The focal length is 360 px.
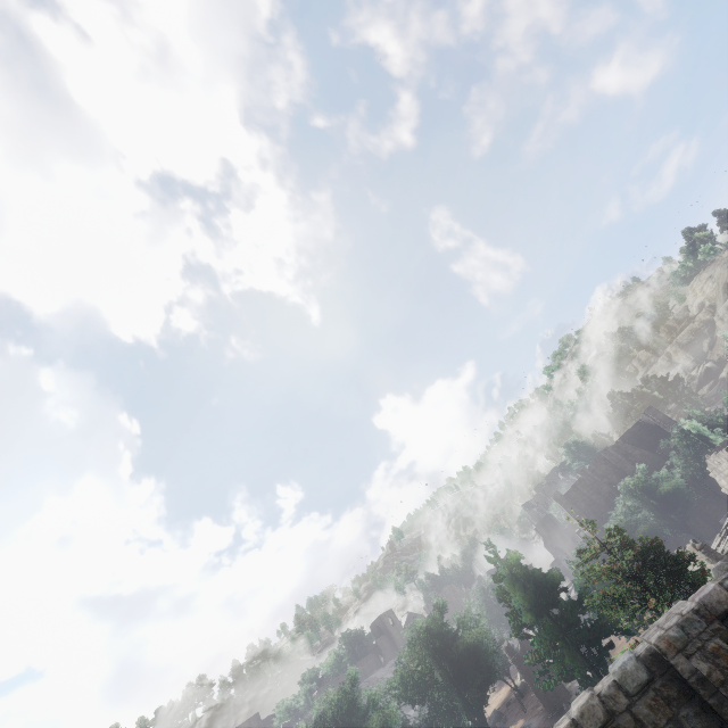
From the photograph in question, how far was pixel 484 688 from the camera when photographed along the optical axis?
32156 millimetres

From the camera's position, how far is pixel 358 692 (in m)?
35.8

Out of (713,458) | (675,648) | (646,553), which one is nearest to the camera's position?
(675,648)

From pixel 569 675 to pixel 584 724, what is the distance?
56.7ft

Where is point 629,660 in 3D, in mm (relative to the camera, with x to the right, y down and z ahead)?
(5495, 6131, 7531)

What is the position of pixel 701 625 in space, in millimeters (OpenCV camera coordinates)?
(6714, 5197, 7246)

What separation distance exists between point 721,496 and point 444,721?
41526 mm

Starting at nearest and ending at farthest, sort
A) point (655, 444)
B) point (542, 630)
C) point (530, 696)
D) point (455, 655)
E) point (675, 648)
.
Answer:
point (675, 648)
point (542, 630)
point (455, 655)
point (530, 696)
point (655, 444)

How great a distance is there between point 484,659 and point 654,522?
75.8 ft

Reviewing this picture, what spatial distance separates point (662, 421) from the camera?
53.4 m

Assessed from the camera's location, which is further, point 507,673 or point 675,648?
point 507,673

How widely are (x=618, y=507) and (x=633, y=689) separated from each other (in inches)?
1744

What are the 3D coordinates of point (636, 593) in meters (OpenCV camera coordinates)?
(10.62, 8.93, 14.19)

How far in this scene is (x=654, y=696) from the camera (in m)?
7.21

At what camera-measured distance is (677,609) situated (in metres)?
7.96

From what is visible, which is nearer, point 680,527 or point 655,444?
point 680,527

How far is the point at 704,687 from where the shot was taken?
6.86 metres

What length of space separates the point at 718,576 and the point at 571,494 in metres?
50.1

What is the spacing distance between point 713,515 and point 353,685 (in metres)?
46.2

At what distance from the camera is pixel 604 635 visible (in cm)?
1909

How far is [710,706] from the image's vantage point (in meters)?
6.88

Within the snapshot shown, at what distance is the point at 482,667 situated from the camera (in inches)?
1297
